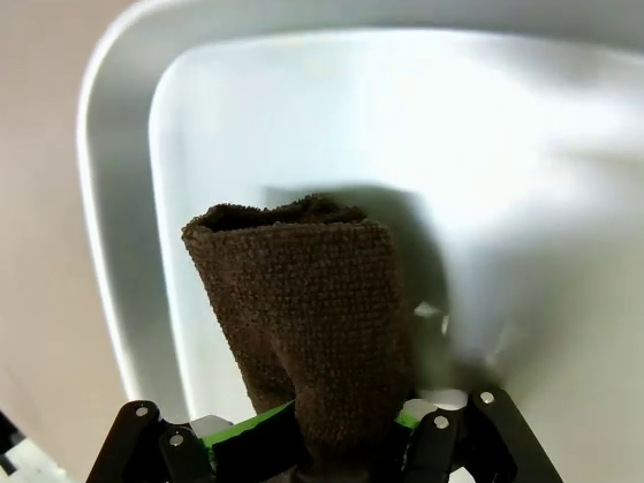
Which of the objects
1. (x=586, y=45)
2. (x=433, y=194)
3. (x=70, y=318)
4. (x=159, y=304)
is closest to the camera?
(x=586, y=45)

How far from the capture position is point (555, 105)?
9.2cm

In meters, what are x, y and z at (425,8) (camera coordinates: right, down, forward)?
(0.027, -0.060, 0.095)

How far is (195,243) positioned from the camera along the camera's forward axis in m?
0.109

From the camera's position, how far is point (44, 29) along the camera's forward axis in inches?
6.71

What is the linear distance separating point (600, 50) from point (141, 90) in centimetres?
14.8

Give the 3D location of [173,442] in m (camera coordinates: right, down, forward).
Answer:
(-0.036, 0.050, 0.091)

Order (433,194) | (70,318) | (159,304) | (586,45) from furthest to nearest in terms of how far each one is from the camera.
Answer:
(70,318)
(159,304)
(433,194)
(586,45)

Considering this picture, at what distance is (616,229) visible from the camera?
0.307 ft

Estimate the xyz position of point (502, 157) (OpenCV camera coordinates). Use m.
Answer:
(0.048, -0.022, 0.103)

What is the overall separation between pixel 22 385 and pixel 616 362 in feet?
1.694

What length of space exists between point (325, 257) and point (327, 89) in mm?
52

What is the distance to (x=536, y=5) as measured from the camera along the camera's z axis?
82 millimetres

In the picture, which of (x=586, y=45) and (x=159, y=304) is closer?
(x=586, y=45)

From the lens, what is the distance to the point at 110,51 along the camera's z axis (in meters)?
0.119

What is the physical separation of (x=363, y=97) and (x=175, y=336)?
134 mm

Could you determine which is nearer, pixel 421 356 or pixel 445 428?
pixel 445 428

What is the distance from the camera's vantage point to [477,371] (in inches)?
4.93

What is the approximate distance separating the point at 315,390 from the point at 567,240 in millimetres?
78

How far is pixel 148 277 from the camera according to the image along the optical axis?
168 mm

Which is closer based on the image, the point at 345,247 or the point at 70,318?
the point at 345,247

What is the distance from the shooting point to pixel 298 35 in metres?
0.115

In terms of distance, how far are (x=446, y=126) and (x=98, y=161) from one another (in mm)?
122
